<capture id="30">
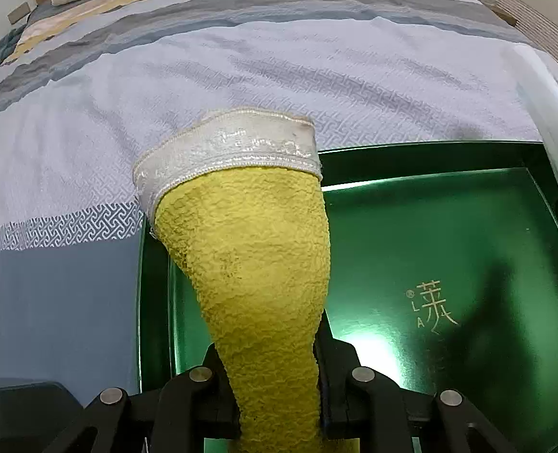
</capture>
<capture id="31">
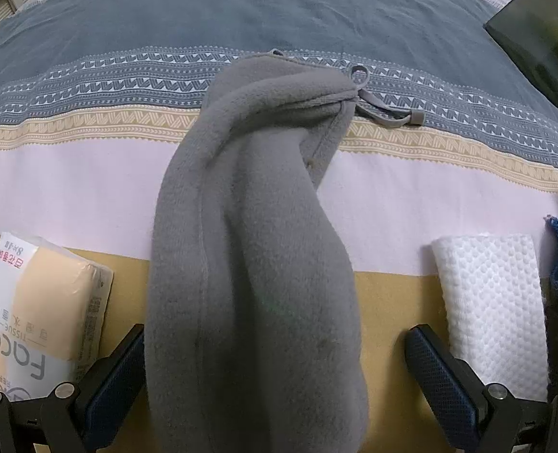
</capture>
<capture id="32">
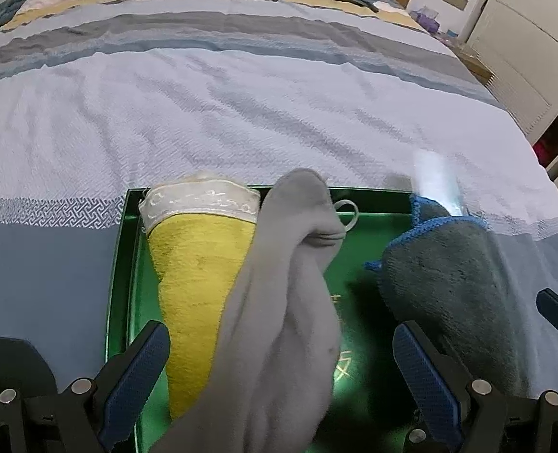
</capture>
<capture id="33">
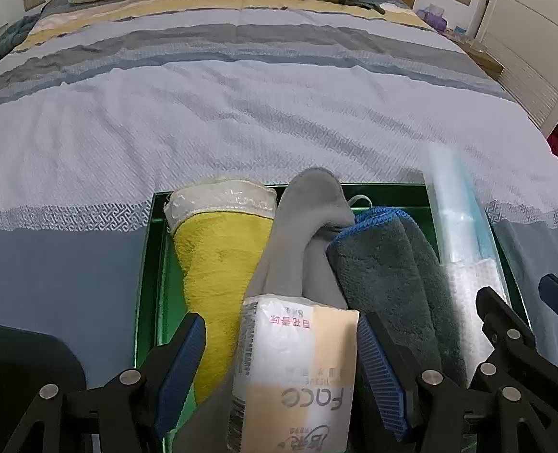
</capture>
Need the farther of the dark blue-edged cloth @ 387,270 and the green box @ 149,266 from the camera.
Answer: The green box.
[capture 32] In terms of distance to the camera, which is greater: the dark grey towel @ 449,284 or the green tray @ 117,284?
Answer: The green tray.
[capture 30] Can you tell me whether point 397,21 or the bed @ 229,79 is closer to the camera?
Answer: The bed @ 229,79.
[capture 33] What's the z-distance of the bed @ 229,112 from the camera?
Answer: 13.4 in.
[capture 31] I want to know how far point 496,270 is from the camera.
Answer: 3.9 in.
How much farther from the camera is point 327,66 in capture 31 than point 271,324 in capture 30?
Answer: 2.7 in.
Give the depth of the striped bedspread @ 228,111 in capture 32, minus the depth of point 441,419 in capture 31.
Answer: 9.7 in.
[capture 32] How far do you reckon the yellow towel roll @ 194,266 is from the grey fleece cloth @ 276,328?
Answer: 2.3 in.
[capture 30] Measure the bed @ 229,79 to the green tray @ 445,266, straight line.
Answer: 9.8 in.
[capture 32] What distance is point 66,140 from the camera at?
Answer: 10.0 in.
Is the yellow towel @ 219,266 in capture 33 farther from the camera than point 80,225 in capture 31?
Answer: Yes.
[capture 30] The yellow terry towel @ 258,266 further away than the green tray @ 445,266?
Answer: No.
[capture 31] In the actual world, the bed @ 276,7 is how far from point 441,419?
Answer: 9.8 in.
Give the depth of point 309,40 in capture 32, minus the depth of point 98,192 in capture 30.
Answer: 11.6 in.
